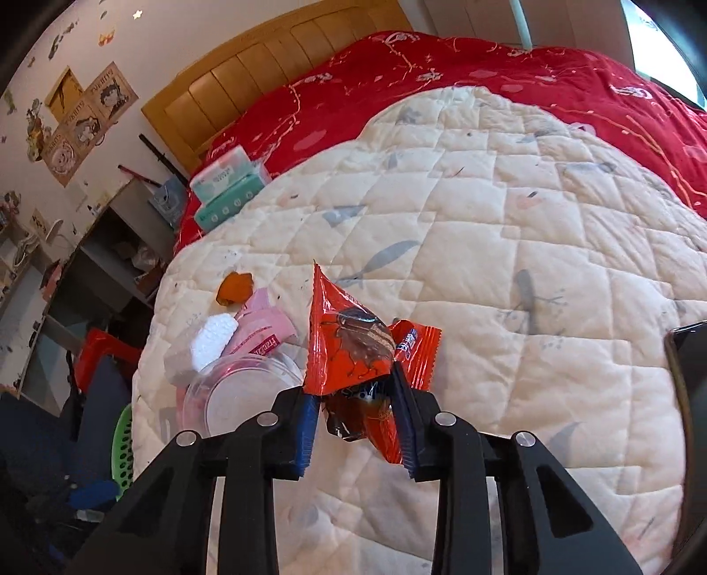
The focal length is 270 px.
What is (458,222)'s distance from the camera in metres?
0.21

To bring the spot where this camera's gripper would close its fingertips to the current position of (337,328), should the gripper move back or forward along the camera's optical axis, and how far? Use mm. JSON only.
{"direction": "back", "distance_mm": 19}

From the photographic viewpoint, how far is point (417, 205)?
248 millimetres

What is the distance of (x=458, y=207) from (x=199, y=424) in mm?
281

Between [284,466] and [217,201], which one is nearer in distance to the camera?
[284,466]

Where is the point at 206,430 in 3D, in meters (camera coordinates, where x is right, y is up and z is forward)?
(-0.104, -0.092, 0.158)

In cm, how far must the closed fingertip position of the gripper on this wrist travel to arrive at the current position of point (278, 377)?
7.2

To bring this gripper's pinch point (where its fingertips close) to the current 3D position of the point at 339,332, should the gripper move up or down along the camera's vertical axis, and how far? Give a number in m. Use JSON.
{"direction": "up", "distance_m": 0.024}

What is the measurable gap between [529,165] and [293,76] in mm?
1589

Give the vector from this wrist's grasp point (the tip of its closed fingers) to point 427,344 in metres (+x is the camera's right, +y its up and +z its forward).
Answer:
(0.039, 0.013, 0.012)

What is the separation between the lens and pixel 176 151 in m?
1.18

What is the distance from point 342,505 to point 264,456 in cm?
10.0

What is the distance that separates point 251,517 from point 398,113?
525 millimetres

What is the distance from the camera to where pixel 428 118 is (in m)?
0.37

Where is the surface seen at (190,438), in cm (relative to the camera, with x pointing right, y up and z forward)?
(-4.9, -4.1, 6.4)

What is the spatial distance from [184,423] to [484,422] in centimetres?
20.5

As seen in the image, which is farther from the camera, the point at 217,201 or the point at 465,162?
the point at 217,201

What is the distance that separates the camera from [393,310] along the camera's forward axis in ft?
0.63

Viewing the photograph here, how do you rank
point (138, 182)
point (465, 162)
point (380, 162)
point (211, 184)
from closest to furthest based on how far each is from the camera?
point (465, 162), point (380, 162), point (211, 184), point (138, 182)

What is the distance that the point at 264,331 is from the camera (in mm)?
194

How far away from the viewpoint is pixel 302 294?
0.24 meters

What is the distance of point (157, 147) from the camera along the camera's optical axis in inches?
46.35

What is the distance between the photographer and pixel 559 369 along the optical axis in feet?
0.39

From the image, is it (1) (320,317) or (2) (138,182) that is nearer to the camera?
(1) (320,317)

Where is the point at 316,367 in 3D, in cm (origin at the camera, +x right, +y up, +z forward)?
(-1.4, -2.5, 9.9)

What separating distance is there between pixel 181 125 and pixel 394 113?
1.45 metres

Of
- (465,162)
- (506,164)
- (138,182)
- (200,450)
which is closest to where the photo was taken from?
(200,450)
